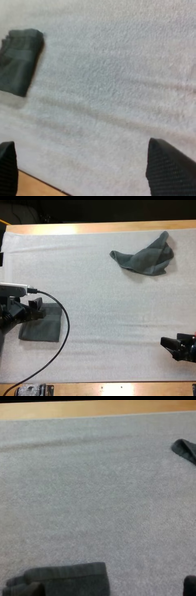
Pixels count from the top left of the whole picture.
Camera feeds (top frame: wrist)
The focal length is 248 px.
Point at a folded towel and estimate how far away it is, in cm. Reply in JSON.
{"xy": [14, 61], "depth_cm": 56.9}
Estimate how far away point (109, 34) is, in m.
0.456
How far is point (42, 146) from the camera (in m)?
0.488
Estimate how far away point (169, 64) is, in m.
0.373
